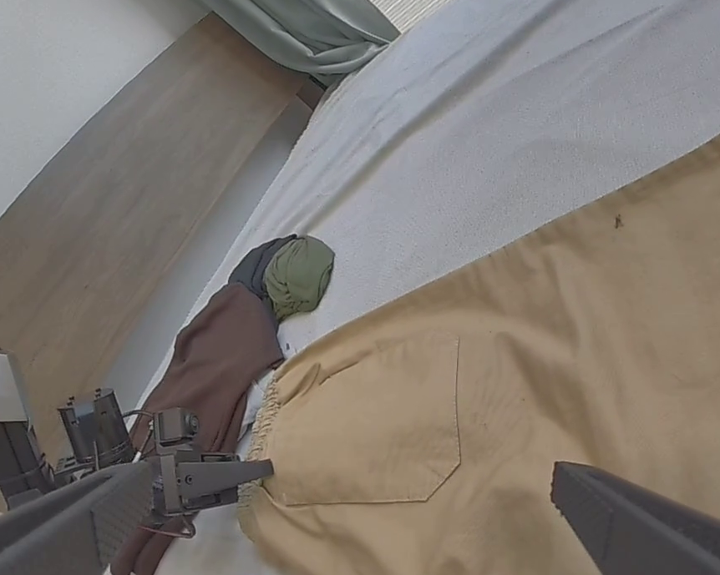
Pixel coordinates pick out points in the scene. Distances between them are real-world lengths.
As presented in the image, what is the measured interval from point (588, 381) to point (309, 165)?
0.83 m

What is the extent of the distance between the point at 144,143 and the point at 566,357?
3.658 feet

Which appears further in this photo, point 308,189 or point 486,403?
point 308,189

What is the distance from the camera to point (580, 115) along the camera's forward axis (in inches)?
13.44

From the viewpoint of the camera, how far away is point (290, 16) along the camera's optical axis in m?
1.14

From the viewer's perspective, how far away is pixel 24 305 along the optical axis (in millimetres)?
787

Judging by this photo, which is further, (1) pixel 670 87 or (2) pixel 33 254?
(2) pixel 33 254

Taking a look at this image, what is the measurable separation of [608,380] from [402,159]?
447 mm

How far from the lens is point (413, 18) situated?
1.19 meters

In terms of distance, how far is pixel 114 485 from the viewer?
0.08 meters

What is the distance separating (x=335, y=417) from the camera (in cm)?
30.2

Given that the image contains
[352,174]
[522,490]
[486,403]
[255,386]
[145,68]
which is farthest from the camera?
[145,68]

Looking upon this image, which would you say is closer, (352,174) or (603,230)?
(603,230)

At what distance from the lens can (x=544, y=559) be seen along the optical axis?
0.548 ft

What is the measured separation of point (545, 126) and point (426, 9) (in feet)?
3.40

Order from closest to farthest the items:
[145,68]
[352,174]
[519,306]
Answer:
1. [519,306]
2. [352,174]
3. [145,68]

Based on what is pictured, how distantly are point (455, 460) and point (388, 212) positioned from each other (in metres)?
0.35

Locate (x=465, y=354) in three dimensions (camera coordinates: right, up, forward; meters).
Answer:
(0.066, -0.042, 0.268)

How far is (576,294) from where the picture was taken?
0.24 meters

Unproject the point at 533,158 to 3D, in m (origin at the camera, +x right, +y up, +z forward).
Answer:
(0.156, 0.114, 0.362)

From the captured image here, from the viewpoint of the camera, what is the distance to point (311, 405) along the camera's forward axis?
0.34 meters

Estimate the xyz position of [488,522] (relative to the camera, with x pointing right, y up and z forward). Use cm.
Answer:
(6.2, -11.4, 19.3)

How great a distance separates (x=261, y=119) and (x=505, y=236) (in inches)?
42.59
